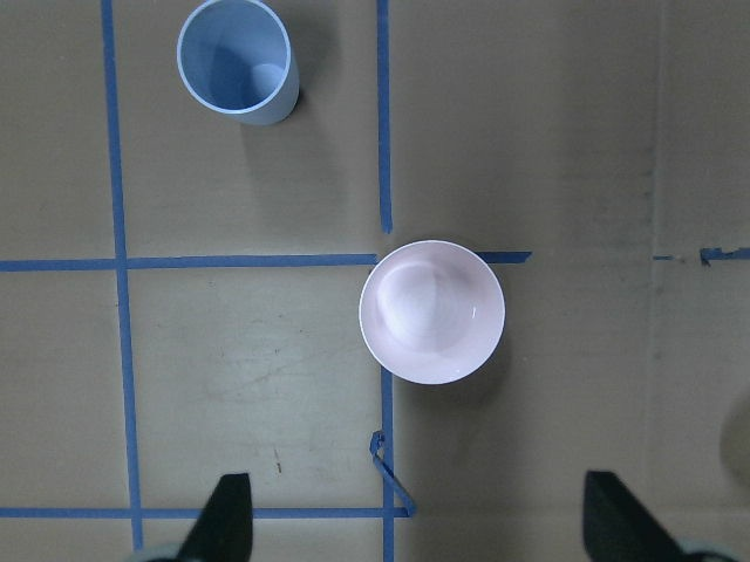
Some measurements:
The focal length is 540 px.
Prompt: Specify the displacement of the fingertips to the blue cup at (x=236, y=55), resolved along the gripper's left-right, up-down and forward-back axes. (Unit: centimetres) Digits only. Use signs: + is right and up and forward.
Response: -12.9, +21.3, +30.5

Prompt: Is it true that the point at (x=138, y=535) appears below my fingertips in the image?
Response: yes

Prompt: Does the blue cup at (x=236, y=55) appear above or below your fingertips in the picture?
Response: above

